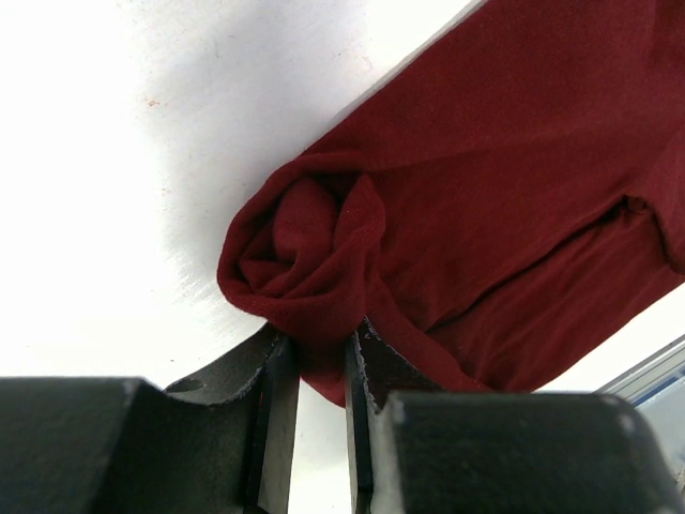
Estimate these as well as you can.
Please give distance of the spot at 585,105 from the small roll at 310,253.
approx 11.1 centimeters
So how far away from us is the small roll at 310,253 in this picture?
12.5 centimeters from the camera.
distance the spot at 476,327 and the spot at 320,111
The distance is about 13.7 centimeters.
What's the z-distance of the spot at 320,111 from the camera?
The depth is 12.6 centimeters.
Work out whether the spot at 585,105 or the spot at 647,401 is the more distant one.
The spot at 647,401 is farther.
